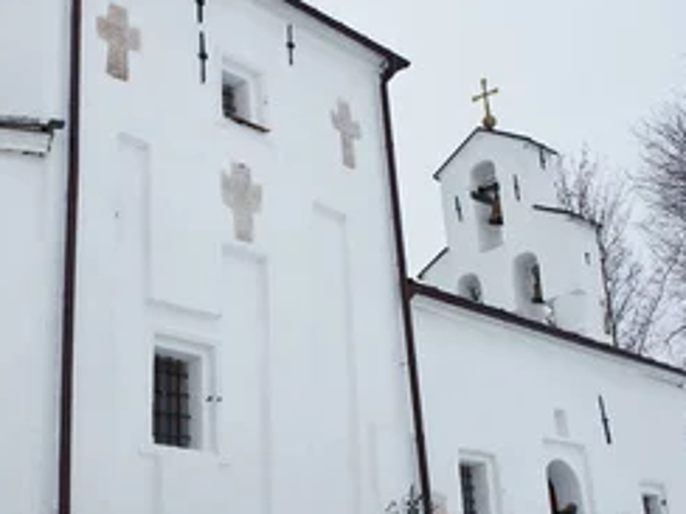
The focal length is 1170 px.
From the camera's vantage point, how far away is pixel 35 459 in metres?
10.1

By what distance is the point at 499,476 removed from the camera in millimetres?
16229

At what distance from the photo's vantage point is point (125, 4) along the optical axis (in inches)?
491

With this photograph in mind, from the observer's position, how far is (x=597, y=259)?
21577 millimetres

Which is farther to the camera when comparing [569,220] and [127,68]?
[569,220]

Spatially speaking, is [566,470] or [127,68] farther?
[566,470]

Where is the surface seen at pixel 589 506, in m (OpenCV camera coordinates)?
(3.68, 3.73, 17.97)

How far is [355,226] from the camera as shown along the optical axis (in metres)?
14.4

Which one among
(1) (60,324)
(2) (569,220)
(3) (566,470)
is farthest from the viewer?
(2) (569,220)

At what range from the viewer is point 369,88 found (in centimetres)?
1562

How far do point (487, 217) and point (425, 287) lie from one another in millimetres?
6531

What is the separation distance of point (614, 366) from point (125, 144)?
35.4 ft

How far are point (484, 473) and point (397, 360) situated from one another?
2876 millimetres

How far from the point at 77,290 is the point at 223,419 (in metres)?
2.07

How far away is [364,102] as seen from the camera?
15408 millimetres

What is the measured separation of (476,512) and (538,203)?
23.9ft

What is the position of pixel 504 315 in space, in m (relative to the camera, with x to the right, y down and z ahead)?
(2.35, 0.84, 17.21)

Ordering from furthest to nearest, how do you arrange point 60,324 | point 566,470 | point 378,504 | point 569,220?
point 569,220, point 566,470, point 378,504, point 60,324

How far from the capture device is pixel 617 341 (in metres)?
29.4

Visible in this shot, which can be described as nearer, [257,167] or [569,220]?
[257,167]

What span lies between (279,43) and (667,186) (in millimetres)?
9934

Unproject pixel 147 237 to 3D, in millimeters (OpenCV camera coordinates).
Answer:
(-1974, -203, 11697)

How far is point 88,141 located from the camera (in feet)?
37.6
